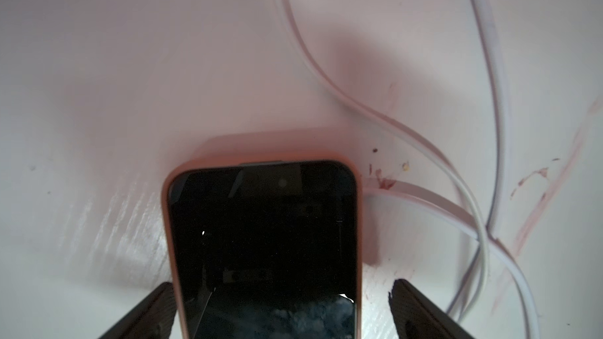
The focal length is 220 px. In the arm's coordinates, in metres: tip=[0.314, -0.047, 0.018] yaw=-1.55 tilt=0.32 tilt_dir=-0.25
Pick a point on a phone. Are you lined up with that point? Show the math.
Phone: pixel (263, 222)
Going straight down, the gripper lands at: (283, 291)
Offset right in the image ≈ -0.008 m
Offset up in the image ≈ 0.031 m
Image right, in the arm's axes = (cos(yaw), sin(yaw)) = (cos(-1.55), sin(-1.55)) = (0.021, -1.000)
Image up, in the arm's axes = (-sin(yaw), cos(yaw)) = (1.000, 0.021)
Move = offset right · image right + offset up · image up = -0.008 · (0.021, -1.000) + 0.031 · (1.000, 0.021) = (0.031, 0.009) m
New position = tip + move = (0.314, -0.047) + (0.031, 0.009) = (0.345, -0.038) m
Distance to move = √(0.031² + 0.009²) = 0.032 m
Lined up (within 0.02 m)? 0.032 ≥ 0.02, so no
